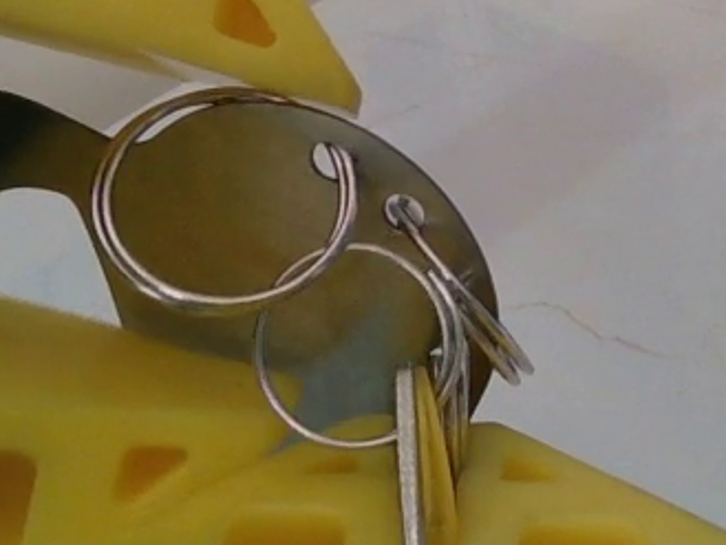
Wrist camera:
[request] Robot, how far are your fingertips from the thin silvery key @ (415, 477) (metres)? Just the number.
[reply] 0.020
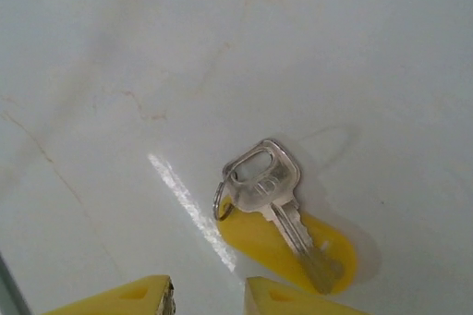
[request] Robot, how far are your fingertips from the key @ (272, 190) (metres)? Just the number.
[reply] 0.043
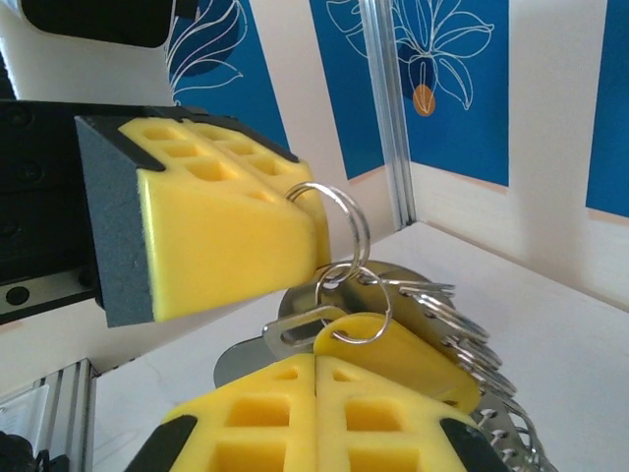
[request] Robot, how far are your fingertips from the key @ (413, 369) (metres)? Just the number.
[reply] 0.024
